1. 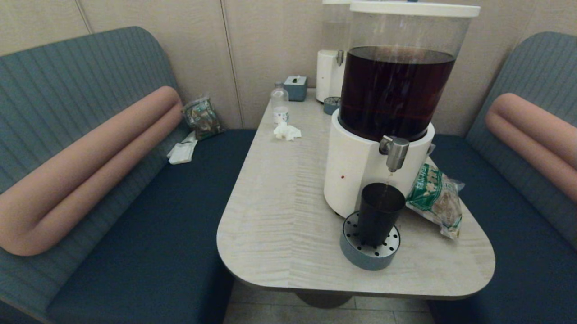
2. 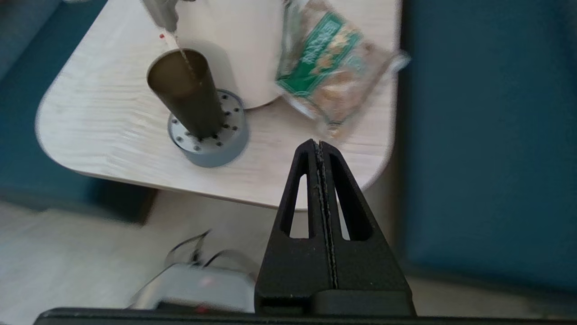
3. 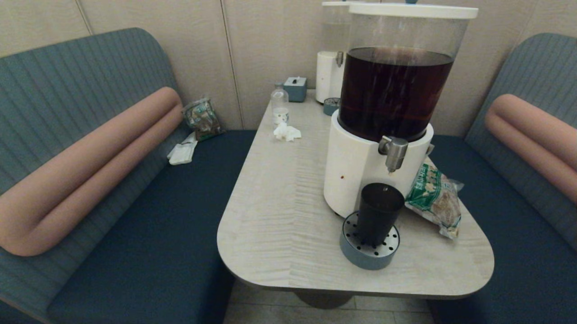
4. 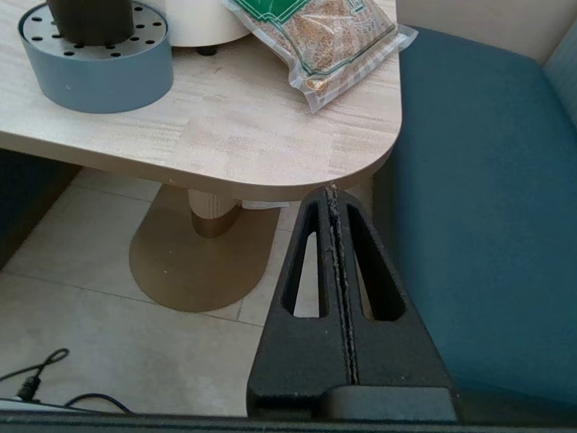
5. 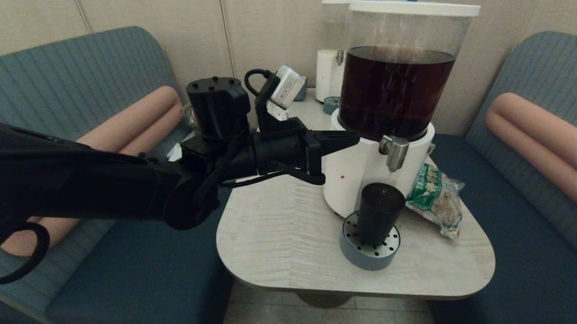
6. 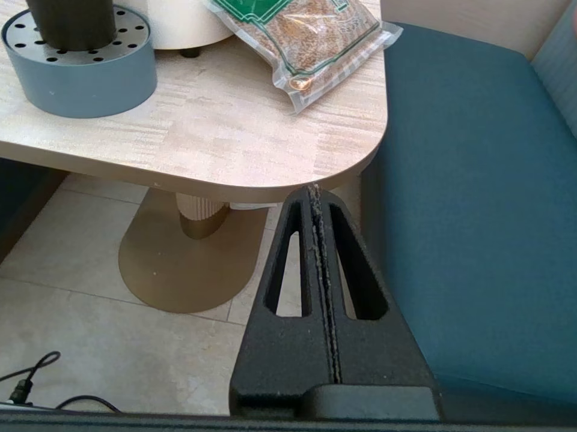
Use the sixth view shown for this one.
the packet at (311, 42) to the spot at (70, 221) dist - 95.5 centimetres.
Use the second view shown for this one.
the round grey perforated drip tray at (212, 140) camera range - 43.5 centimetres.
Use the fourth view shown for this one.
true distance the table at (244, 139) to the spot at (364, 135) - 11.5 centimetres.
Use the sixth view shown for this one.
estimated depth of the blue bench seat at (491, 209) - 76.0 centimetres.
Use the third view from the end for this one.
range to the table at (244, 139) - 34.0 centimetres.
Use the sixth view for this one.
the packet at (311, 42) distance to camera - 37.6 centimetres.
